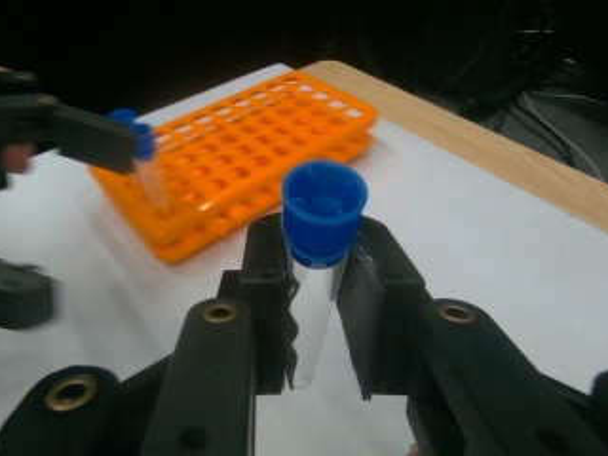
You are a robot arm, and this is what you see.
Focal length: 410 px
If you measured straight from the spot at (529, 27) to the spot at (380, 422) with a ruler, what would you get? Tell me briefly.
Between the spot at (529, 27) and the spot at (380, 422), the distance is 171.9 cm.
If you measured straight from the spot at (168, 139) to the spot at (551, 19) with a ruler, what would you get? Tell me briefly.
Between the spot at (168, 139) and the spot at (551, 19), the distance is 181.9 cm.
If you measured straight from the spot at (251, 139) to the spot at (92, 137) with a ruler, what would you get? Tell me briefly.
Between the spot at (251, 139) and the spot at (92, 137), the distance is 18.3 cm.
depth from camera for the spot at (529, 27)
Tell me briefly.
Along the camera's viewing axis, the spot at (529, 27) is 153.9 cm out.
